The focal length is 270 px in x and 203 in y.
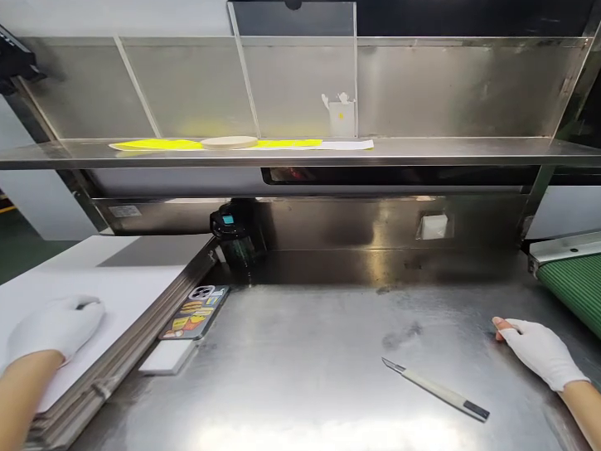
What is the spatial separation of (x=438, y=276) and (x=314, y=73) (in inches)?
27.16

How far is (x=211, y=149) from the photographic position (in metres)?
0.539

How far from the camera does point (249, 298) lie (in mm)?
681

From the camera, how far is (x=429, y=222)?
0.664 meters

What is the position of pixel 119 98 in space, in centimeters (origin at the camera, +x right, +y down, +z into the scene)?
(-36.4, -35.1, 63.6)

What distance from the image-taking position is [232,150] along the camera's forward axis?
1.748 feet

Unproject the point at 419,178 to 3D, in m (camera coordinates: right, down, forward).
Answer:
(0.598, -0.312, 1.258)

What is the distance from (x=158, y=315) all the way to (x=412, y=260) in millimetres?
581

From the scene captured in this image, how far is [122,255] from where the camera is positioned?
3459 millimetres

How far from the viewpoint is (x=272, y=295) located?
0.675 metres

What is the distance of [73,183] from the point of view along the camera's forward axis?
0.822 m

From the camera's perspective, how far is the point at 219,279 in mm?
850

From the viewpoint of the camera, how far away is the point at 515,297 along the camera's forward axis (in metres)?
0.553

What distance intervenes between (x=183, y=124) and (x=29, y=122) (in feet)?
1.058

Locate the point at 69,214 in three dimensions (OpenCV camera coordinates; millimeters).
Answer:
(-610, -48, 906)
